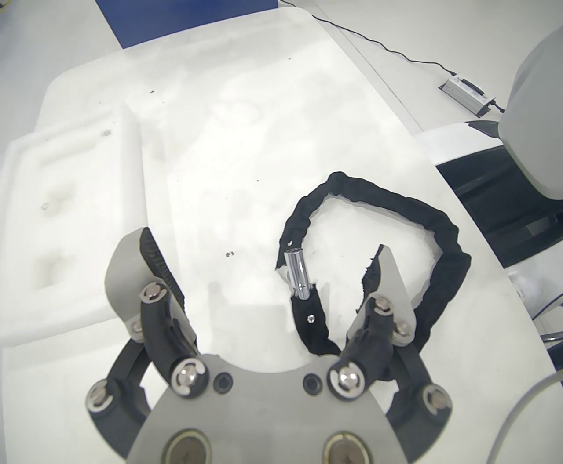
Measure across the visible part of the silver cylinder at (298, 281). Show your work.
Real size ≈ 4.8 cm
Edge pixels: (292, 249), (303, 300)
Size in pixels = sqrt((303 - 292)^2 + (300 - 249)^2) = 52 px
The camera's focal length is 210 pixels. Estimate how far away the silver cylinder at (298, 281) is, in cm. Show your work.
Distance from the camera = focal length * real size / size in pixels = 210 * 4.8 / 52 = 19.4 cm
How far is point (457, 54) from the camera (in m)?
1.275
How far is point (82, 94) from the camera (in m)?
0.381
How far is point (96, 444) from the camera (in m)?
0.174
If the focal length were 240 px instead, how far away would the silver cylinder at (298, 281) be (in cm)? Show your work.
Distance from the camera = focal length * real size / size in pixels = 240 * 4.8 / 52 = 22.2 cm
